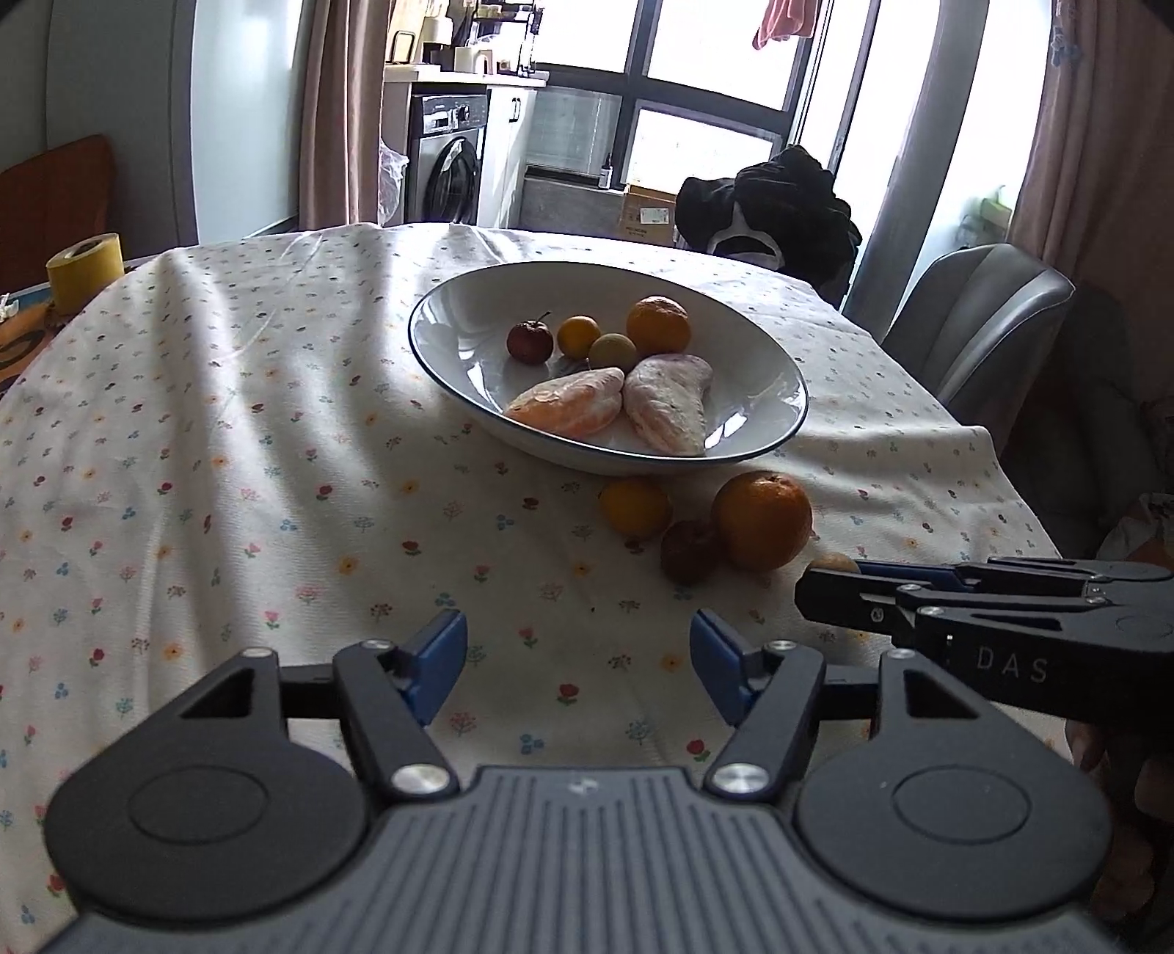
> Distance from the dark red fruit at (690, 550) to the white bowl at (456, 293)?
approx. 0.20 m
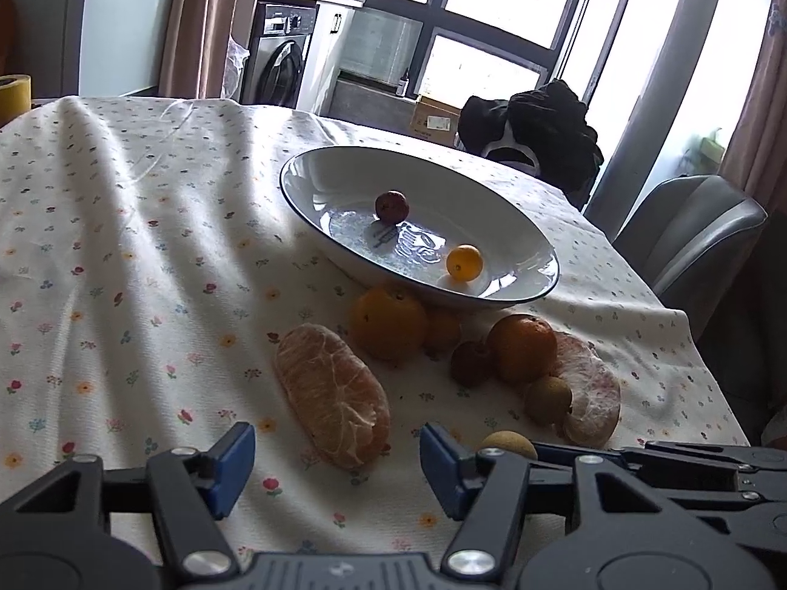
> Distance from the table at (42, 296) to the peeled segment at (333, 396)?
approx. 0.16 m
